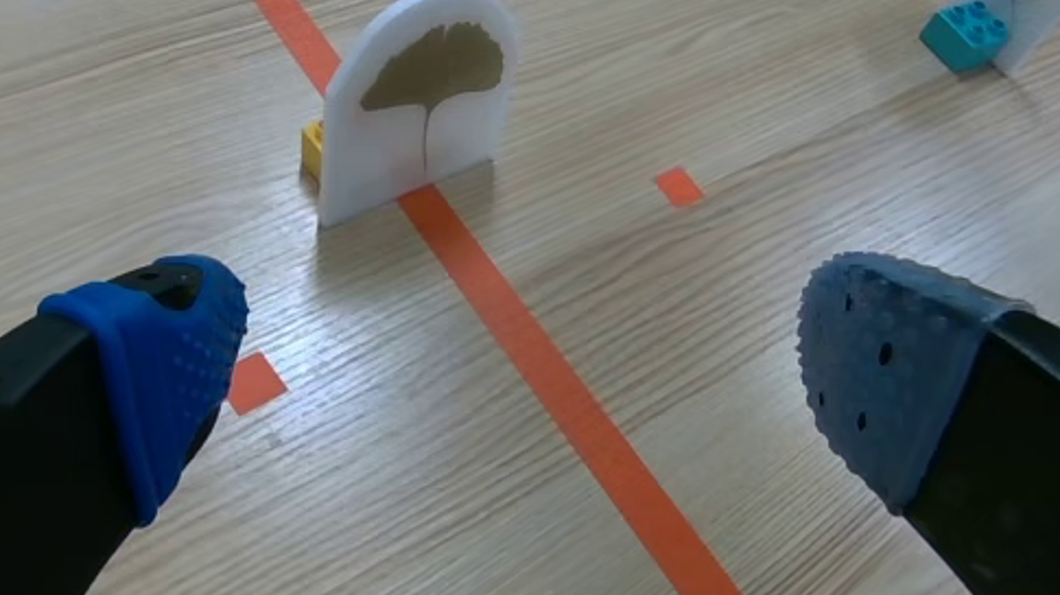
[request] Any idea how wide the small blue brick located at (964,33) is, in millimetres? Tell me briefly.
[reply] The estimated width of the small blue brick located at (964,33) is 37 millimetres.
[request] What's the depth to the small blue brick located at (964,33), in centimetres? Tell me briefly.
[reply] The distance from the camera to the small blue brick located at (964,33) is 48.2 centimetres.
